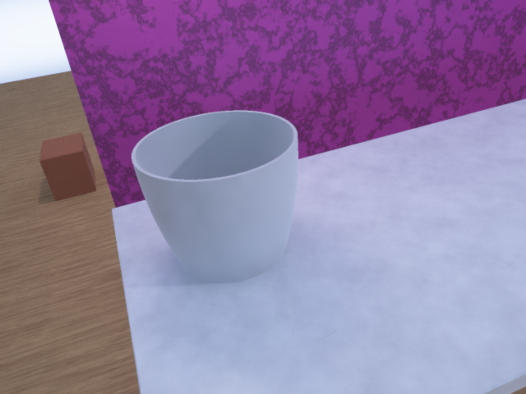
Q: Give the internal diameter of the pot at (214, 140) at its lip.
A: 225 millimeters
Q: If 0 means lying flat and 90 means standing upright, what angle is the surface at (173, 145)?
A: 86 deg
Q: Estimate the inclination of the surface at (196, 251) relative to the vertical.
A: 11 deg
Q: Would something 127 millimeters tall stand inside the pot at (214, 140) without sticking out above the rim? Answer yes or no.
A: yes
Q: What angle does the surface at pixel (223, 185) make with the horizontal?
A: 88 deg
